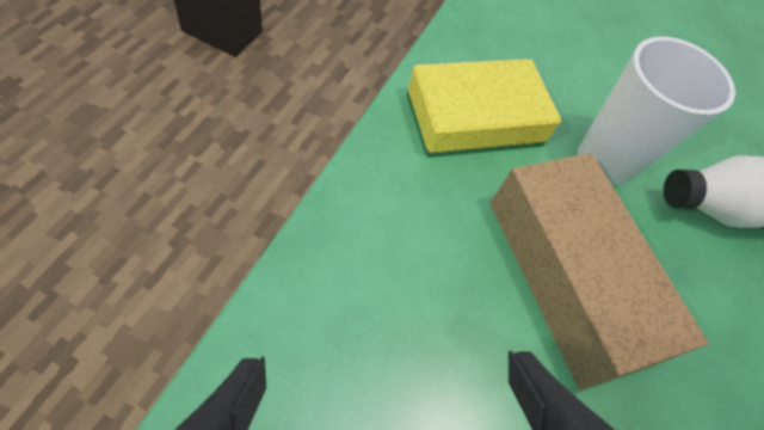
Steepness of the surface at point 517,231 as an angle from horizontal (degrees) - 90 degrees
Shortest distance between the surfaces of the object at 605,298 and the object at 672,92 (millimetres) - 25 mm
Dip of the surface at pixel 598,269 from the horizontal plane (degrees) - 0 degrees
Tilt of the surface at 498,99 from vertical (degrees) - 90 degrees
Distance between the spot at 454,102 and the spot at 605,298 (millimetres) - 178 mm
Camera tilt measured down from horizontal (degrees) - 59 degrees
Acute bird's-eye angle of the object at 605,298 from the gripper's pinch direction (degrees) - 73 degrees
